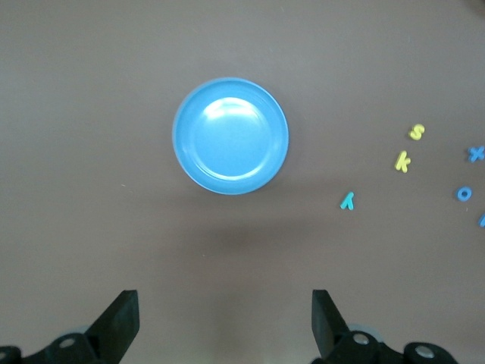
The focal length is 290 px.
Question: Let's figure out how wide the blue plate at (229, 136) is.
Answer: The width of the blue plate at (229, 136) is 0.198 m.

